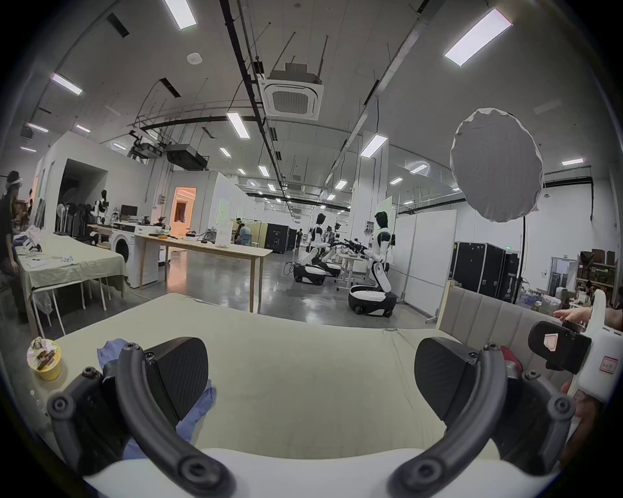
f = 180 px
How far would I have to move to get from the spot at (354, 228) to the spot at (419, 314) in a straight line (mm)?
approx. 3771 millimetres
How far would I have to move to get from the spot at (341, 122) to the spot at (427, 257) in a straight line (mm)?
approx. 5151 millimetres
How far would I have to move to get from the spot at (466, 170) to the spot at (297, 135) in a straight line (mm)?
approx. 6995 millimetres
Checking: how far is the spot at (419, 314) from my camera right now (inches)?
approx. 103.8 inches
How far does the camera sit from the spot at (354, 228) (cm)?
approx. 593.2 centimetres
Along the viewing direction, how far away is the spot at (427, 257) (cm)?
approx. 279.0 centimetres
